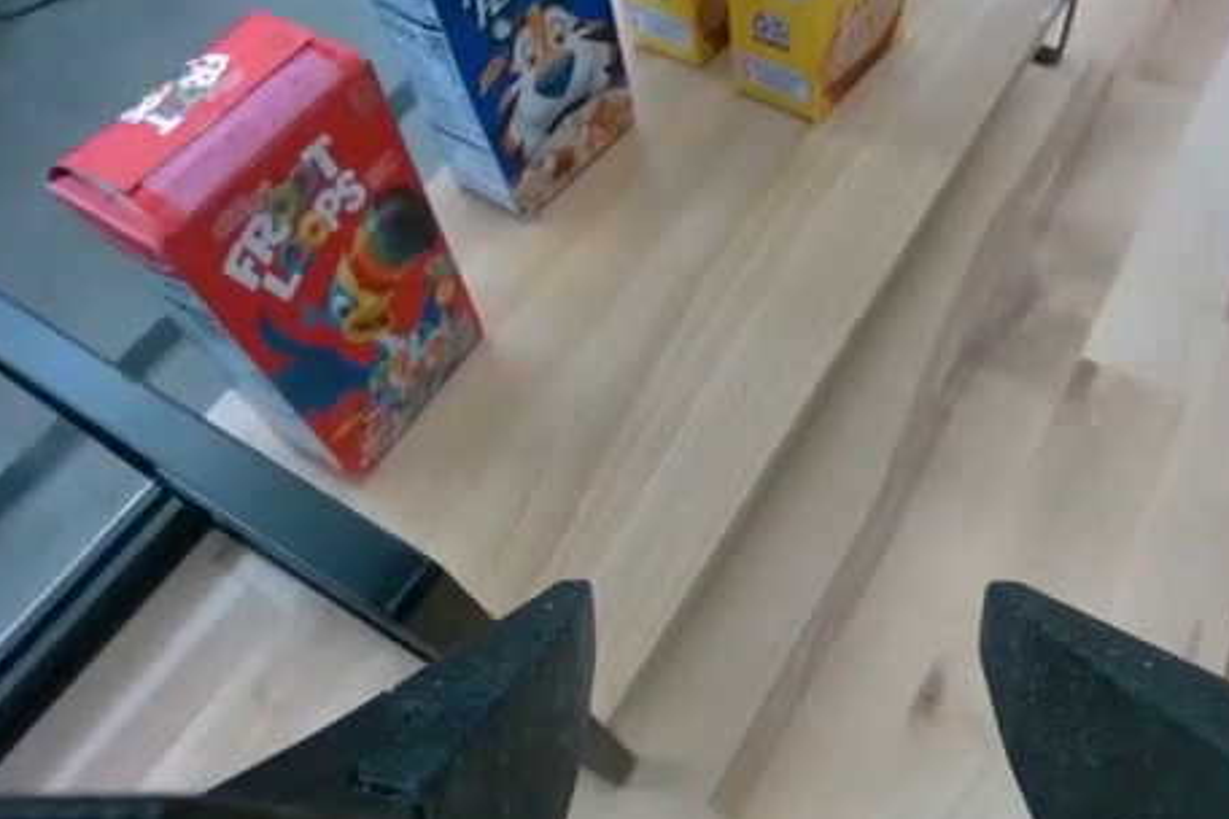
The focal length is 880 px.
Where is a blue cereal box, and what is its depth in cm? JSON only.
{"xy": [502, 36], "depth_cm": 29.7}
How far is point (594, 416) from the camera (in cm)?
30.6
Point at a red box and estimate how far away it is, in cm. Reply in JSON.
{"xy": [246, 184], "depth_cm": 20.9}
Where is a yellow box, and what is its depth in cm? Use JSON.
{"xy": [815, 22], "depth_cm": 32.6}
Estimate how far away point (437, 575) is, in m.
0.138
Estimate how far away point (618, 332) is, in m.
0.323
